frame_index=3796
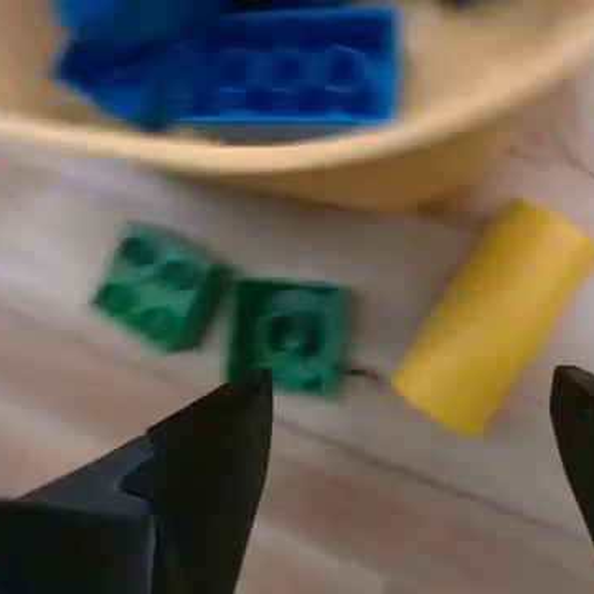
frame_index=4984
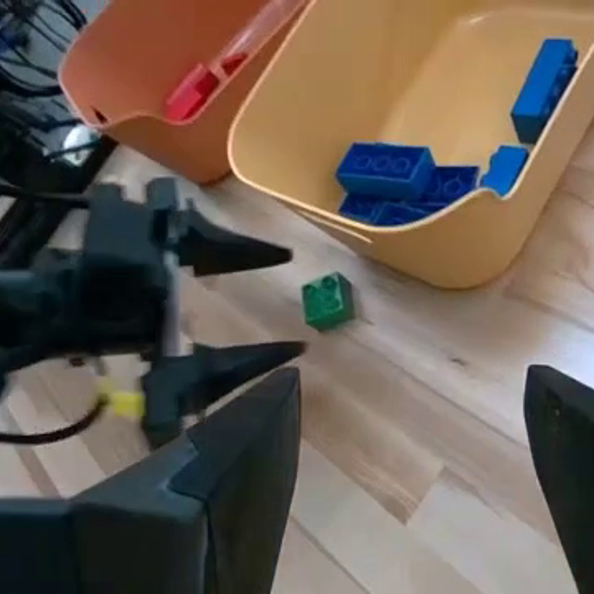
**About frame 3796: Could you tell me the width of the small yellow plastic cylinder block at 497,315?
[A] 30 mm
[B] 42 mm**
A

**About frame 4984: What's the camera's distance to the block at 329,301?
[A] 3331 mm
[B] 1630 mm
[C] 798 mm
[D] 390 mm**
D

